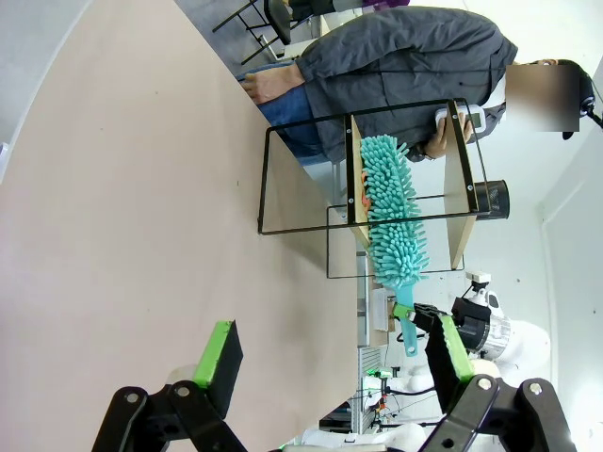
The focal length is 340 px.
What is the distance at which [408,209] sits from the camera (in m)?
0.589

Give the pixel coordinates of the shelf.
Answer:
(461, 227)

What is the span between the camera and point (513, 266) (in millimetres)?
3199

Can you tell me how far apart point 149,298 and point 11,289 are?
5.88 inches

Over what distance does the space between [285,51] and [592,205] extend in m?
2.838

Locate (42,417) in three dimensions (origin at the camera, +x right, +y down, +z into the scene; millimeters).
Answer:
(-192, 139, 172)

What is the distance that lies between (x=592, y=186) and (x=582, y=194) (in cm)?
17.5

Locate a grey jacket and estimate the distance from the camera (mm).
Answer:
[405,56], 723 mm

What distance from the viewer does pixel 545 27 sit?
1.595 metres

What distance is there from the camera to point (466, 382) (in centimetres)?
9.3

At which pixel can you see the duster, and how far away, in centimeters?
[391, 208], 59.1 centimeters

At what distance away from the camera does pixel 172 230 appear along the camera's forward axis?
35.6 centimetres

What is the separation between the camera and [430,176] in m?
2.986

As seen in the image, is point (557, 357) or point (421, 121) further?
point (557, 357)

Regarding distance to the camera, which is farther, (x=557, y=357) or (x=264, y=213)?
(x=557, y=357)

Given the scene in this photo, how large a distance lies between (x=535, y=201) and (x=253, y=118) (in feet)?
11.616

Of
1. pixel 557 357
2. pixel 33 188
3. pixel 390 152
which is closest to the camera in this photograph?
pixel 33 188

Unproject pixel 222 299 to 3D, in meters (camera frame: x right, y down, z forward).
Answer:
(-0.104, 0.091, 0.436)

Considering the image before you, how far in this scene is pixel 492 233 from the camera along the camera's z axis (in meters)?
3.405

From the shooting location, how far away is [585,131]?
78.15 inches
